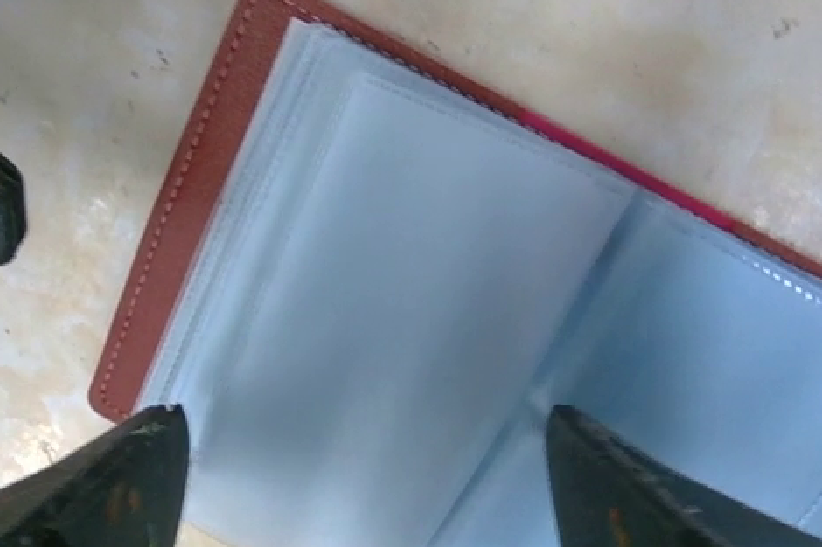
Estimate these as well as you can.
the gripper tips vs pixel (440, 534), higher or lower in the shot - Higher
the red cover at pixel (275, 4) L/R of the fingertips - Left
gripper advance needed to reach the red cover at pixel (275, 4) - 6 cm
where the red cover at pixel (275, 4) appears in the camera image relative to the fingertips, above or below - Above
